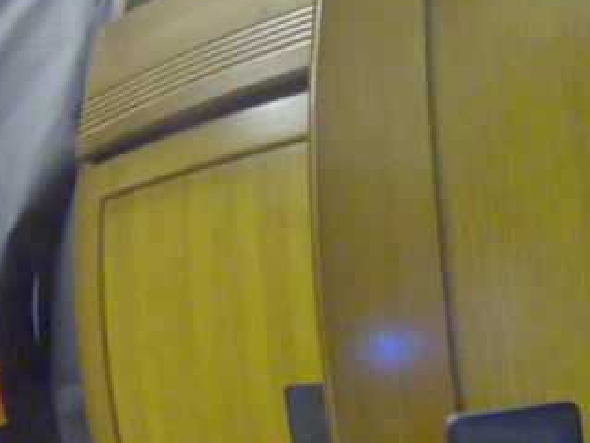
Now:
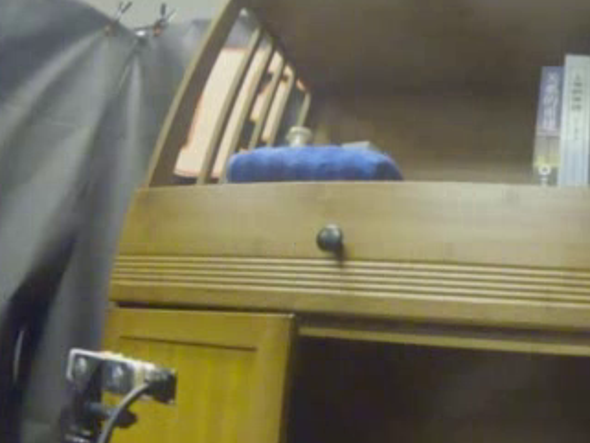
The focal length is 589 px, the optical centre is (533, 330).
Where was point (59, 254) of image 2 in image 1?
[59, 181]
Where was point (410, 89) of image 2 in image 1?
out of view
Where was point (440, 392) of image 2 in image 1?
hidden
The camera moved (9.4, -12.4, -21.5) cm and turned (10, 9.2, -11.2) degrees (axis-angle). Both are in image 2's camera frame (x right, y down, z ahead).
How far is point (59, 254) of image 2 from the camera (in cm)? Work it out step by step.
Same point in image 1: (59, 181)
Lens distortion: too large to triangulate
Depth ≈ 76.3 cm
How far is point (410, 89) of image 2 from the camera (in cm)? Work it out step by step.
Same point in image 1: out of view, so can't triangulate
Depth ≈ 98.1 cm
